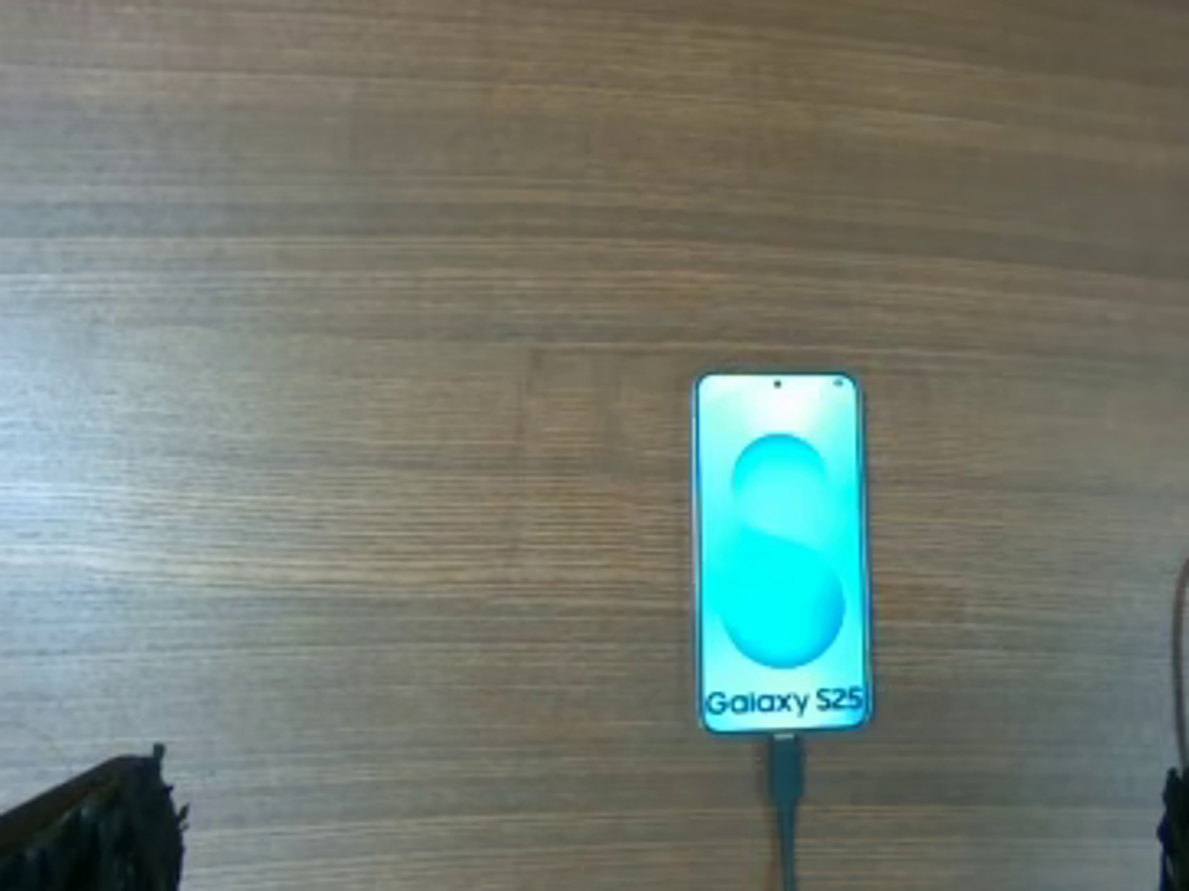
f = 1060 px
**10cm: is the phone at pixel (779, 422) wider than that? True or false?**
false

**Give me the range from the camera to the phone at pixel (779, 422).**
I'd estimate 43.7cm.

